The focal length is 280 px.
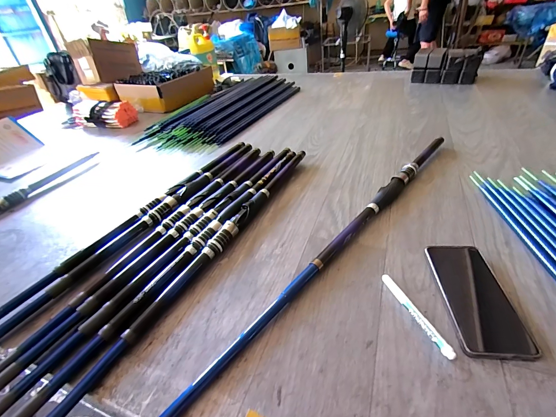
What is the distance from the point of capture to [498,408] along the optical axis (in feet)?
0.889

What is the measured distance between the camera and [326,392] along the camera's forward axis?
0.973ft

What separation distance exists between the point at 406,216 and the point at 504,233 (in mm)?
145

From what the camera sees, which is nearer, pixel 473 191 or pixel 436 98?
pixel 473 191

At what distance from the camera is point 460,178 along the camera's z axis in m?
0.577

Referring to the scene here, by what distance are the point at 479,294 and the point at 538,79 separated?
1.142m

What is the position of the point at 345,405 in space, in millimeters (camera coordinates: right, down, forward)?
(69, 201, 286)

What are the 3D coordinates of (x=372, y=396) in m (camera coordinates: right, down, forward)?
(0.098, 0.194, 0.291)

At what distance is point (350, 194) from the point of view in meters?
0.572

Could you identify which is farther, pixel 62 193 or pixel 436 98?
pixel 436 98

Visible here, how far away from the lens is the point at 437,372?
30.4 cm

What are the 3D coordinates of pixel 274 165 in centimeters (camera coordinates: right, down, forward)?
(-0.7, -9.8, 64.2)

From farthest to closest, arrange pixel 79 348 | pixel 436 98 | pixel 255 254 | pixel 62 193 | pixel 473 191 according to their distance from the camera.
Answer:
1. pixel 436 98
2. pixel 62 193
3. pixel 473 191
4. pixel 255 254
5. pixel 79 348

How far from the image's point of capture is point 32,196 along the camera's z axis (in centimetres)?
69.9

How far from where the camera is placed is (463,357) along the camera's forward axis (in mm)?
312

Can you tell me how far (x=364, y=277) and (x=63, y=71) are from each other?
1.598 meters

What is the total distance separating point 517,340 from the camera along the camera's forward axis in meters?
0.315

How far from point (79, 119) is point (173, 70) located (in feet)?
1.382

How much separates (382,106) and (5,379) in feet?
3.503

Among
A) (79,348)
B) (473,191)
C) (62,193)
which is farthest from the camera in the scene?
(62,193)

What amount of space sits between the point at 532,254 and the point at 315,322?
335 mm

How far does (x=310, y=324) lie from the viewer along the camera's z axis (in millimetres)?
357

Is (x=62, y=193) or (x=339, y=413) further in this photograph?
(x=62, y=193)
